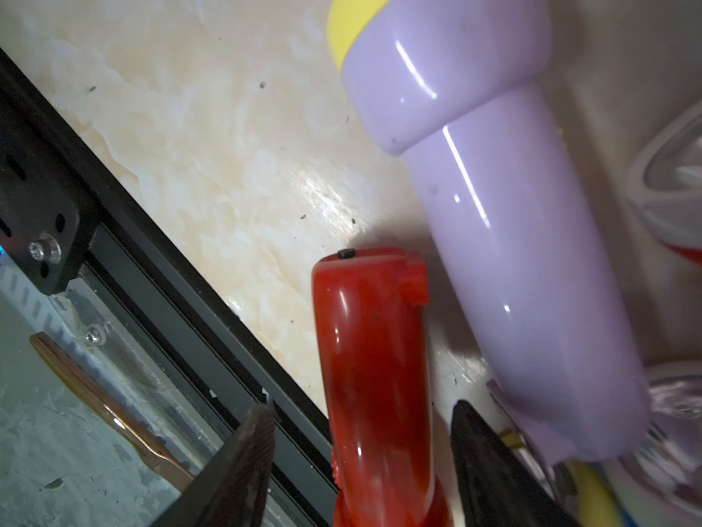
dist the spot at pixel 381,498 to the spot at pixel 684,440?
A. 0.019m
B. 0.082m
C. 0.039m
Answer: B. 0.082m
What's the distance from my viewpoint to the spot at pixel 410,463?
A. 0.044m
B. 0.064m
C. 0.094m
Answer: C. 0.094m
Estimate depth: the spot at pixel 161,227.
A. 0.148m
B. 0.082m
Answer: A. 0.148m
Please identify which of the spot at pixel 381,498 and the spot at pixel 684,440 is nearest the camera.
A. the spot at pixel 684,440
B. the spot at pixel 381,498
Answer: A. the spot at pixel 684,440
